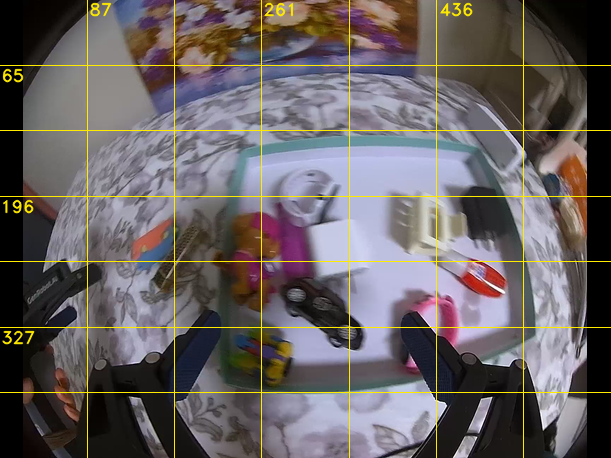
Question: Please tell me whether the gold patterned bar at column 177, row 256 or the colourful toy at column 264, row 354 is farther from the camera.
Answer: gold patterned bar

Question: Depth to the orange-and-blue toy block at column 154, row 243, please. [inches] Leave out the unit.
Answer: 7.9

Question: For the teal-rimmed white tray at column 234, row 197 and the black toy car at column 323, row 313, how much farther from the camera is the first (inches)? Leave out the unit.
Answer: 2.2

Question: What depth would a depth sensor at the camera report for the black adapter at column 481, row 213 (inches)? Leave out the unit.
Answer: 6.3

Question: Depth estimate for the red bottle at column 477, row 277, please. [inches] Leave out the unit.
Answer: 5.9

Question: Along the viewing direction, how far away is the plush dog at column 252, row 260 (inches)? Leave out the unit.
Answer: 6.5

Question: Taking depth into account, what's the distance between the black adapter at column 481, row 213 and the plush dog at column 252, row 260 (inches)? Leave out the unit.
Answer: 8.5

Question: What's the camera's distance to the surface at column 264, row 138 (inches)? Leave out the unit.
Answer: 10.4

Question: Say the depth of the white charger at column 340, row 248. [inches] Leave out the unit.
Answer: 6.5

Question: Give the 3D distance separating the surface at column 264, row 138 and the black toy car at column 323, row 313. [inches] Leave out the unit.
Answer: 9.4

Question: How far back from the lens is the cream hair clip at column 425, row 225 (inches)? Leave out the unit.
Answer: 6.3

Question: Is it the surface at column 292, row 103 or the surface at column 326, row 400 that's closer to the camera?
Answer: surface at column 326, row 400

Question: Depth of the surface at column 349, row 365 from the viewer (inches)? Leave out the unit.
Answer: 6.2

